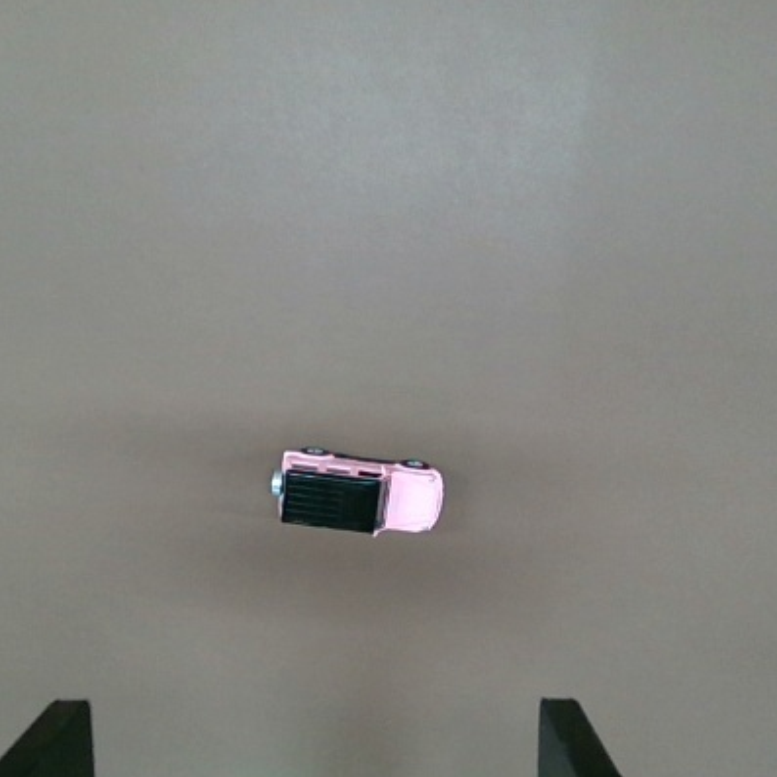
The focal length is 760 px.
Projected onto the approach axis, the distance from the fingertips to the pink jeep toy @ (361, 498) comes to 40 centimeters.
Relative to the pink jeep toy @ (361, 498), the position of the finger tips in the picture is lower.
